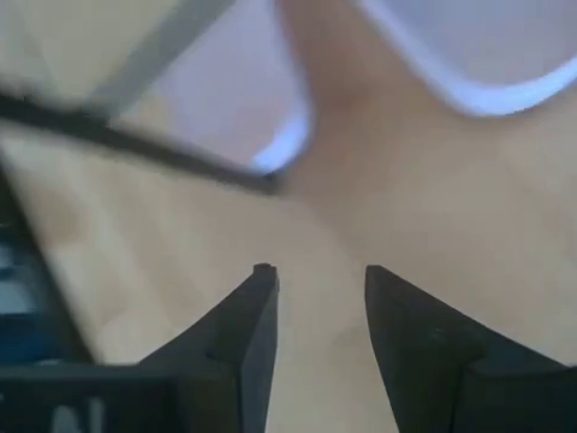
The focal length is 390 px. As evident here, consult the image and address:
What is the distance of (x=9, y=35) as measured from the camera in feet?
1.158

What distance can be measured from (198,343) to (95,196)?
274mm

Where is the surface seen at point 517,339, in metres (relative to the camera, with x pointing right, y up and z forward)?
(0.112, -0.060, 0.187)

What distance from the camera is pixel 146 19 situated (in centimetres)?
29.3

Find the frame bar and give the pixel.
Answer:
[125,138]

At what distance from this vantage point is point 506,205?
0.634 ft

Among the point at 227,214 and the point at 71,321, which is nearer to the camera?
the point at 227,214

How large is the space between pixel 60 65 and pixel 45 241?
0.146 meters

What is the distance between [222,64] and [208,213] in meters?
0.102

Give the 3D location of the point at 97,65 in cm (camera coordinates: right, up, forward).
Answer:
(-15.0, 11.9, 30.8)

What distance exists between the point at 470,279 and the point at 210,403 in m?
0.188

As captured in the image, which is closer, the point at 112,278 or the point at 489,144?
the point at 489,144

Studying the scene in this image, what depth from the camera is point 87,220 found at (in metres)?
0.299

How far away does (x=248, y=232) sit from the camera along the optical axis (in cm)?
24.7

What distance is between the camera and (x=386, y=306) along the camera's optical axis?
8.9 cm

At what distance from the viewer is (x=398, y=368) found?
83 millimetres

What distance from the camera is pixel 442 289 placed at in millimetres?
201

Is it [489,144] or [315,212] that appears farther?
[315,212]
